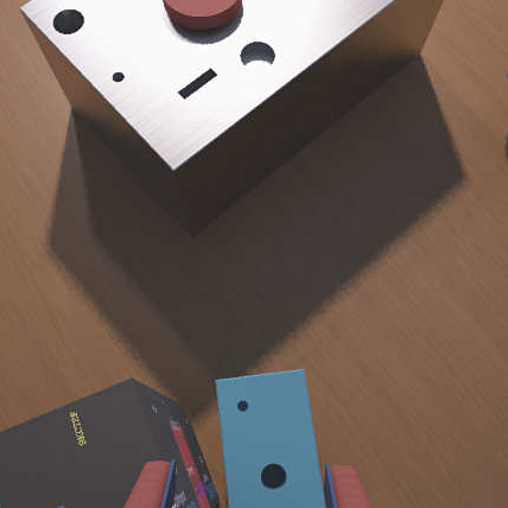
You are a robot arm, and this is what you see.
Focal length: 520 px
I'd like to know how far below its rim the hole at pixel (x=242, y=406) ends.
0.4 cm.
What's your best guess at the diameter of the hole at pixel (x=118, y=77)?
0.6 cm.
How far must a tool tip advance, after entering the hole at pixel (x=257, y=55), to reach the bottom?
0.5 cm.
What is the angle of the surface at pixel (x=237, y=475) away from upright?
90 deg.
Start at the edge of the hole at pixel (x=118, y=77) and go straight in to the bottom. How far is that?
0.4 cm.
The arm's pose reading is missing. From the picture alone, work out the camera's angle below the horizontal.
70 deg.
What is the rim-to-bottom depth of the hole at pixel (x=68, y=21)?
1.1 cm.
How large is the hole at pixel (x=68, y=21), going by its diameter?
1.5 cm.
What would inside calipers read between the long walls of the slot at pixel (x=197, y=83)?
0.5 cm.
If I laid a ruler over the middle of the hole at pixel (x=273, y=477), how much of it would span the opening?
1.0 cm.
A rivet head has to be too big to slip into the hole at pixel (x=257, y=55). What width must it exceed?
1.6 cm.
